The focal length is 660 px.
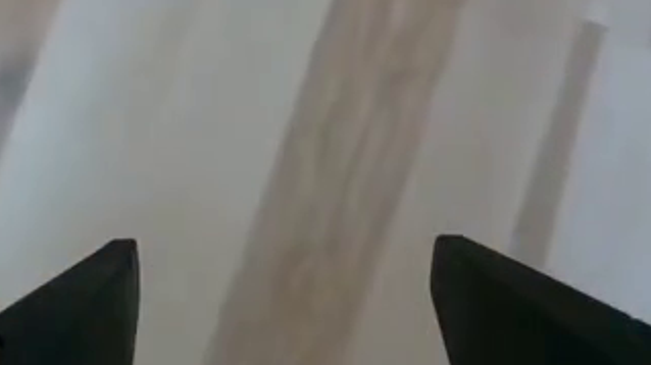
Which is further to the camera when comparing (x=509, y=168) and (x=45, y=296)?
(x=509, y=168)

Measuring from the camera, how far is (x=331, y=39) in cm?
23.4

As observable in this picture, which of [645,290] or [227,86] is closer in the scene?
[227,86]

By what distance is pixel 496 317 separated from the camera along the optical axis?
9.0 centimetres

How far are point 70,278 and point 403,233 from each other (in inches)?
6.59

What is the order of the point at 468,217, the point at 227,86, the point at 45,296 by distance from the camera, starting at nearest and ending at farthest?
the point at 45,296 → the point at 227,86 → the point at 468,217

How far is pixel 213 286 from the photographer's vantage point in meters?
0.226

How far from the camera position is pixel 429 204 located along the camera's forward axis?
24.4 centimetres

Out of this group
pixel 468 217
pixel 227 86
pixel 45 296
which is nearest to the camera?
pixel 45 296

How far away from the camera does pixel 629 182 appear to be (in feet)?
0.857

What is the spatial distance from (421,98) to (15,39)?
14.2 centimetres

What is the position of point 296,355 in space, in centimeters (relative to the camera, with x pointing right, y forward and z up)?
(-1.1, 23.3, -6.0)

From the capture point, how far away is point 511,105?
25.0cm

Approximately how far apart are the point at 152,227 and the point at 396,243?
8.6cm

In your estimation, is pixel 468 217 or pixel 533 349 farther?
pixel 468 217

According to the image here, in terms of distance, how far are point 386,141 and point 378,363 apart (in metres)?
0.078

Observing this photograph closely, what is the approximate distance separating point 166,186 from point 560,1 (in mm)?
158

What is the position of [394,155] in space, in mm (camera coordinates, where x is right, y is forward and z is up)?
(23, 240, 10)

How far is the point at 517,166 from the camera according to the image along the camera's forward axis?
0.251 metres

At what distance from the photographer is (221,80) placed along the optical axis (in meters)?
0.225

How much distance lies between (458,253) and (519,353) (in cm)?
2.0

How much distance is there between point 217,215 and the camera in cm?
22.6

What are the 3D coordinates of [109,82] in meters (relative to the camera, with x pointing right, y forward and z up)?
(-0.074, 0.216, 0.034)
